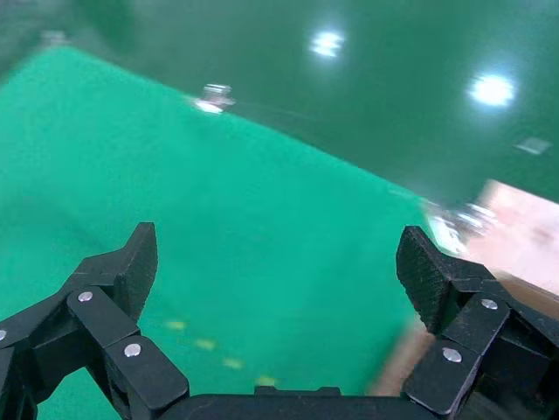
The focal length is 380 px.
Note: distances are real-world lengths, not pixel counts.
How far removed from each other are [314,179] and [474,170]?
0.730ft

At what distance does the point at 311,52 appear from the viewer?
0.717 m

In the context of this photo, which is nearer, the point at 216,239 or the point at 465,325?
the point at 465,325

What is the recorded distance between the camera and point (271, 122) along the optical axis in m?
0.668

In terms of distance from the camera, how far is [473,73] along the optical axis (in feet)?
2.006

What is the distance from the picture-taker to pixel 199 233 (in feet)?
1.958

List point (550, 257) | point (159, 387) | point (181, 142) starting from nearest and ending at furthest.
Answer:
point (159, 387)
point (550, 257)
point (181, 142)

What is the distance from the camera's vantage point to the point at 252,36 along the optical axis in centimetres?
77.6

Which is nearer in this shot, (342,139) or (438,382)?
(438,382)

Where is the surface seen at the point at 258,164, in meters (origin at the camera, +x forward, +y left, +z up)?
(0.629, 0.035, 0.075)

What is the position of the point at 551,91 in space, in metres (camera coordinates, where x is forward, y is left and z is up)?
(0.567, -0.387, 0.169)

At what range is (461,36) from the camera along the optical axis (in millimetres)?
648

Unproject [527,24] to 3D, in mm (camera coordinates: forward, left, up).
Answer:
(628, -392, 294)

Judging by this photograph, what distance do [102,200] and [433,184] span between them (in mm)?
559

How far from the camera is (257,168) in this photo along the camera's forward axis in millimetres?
626

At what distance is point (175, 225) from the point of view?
615 mm

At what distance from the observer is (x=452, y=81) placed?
0.614 meters

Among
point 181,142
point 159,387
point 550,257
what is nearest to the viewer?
point 159,387

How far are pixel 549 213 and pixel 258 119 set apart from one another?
17.65 inches

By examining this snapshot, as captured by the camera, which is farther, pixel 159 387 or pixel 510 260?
pixel 510 260

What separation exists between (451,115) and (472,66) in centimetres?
9.9

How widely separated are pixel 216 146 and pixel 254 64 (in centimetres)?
19.5

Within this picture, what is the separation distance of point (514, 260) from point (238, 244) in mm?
359
